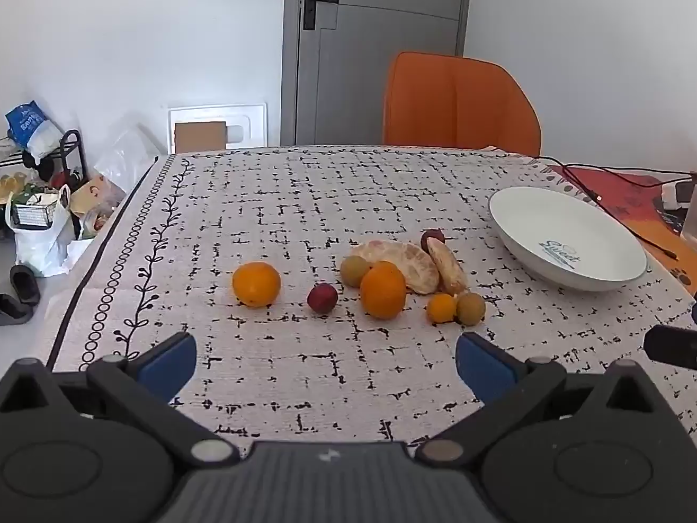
If this photo is mirrored horizontally, which side of the small dark red fruit at column 321, row 298 will the brown-green fruit at column 468, row 305 be on, left or right?
=> left
Quick one: tapping the orange at column 257, row 284 to move it farther from the brown-green fruit at column 468, row 305. left or right side, as seen in the image?
=> right
Should a planner that only sees the left half of the picture be able to grasp the white bowl at column 563, row 238?
=> no
